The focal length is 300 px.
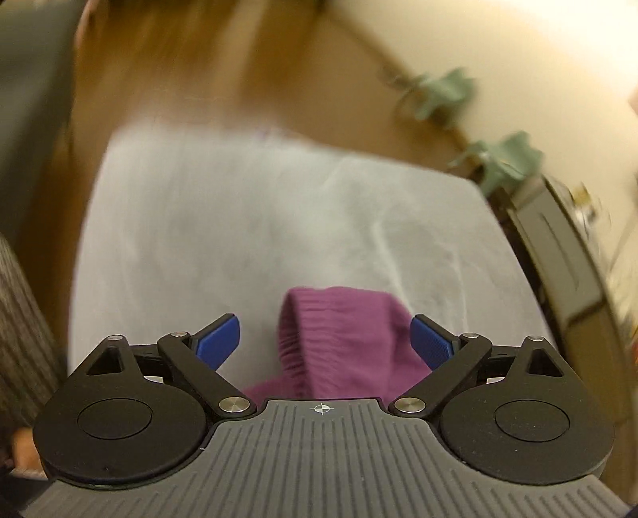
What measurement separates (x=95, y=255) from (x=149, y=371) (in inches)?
6.44

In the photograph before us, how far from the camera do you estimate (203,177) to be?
0.253 m

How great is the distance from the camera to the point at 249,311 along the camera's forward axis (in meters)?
0.207

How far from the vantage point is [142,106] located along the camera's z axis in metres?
0.965

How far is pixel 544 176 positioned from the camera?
1122mm

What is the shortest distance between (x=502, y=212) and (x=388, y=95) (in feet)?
3.883

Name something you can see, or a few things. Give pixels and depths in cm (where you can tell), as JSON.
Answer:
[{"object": "grey table", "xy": [239, 223], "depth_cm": 24.3}, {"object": "wooden floor", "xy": [199, 68], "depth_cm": 127.0}, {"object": "ribbed purple cuff", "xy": [343, 343]}]

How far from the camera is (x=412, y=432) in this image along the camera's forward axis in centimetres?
5.0

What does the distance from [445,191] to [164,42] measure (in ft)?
6.663

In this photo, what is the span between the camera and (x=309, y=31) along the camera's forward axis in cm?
224.8

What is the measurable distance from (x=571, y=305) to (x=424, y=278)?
1.222m

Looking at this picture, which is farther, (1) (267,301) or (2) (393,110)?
(2) (393,110)

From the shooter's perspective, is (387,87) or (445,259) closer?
(445,259)

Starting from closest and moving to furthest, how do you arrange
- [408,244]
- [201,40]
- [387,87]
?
[408,244]
[201,40]
[387,87]

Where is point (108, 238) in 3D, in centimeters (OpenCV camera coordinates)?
(-17.2, -1.2, 18.6)

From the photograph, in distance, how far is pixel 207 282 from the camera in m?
0.204

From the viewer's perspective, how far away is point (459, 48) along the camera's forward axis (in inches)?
65.69

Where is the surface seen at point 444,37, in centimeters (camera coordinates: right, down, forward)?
(94.4, -174.4, 176.1)
